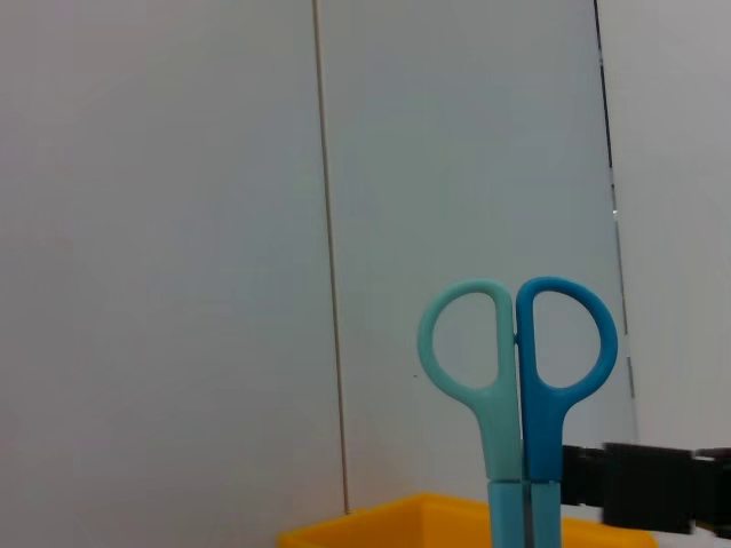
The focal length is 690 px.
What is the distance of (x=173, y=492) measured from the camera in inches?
16.25

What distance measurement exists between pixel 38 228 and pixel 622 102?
61.4 centimetres

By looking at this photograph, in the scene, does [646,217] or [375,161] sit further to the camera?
[646,217]

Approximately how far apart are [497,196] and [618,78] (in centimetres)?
23.9

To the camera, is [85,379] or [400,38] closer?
[85,379]

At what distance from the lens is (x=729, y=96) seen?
68.3 centimetres

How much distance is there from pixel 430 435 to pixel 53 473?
0.286 m

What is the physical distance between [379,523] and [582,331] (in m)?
0.324

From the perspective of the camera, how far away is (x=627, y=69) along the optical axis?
756 mm

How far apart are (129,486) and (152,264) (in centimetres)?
12.9

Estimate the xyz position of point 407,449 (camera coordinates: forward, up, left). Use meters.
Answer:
(0.539, -0.135, -0.033)

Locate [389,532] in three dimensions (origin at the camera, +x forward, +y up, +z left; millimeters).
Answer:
(501, -185, -17)

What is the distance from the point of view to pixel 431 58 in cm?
60.3

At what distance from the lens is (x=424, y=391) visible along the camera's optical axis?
1.828ft

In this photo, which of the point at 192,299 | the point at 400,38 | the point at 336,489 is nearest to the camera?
the point at 192,299

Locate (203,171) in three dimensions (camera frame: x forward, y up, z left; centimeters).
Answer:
(44.9, 6.6, 10.4)

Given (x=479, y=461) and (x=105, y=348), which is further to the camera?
(x=479, y=461)

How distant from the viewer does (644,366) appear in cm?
74.8

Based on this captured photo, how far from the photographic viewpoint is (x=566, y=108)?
0.731 m

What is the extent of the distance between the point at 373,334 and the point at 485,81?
0.275m

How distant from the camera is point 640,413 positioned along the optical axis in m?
0.754

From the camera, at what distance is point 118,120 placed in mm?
416

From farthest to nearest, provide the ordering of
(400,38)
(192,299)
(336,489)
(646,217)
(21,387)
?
(646,217) > (400,38) > (336,489) > (192,299) > (21,387)
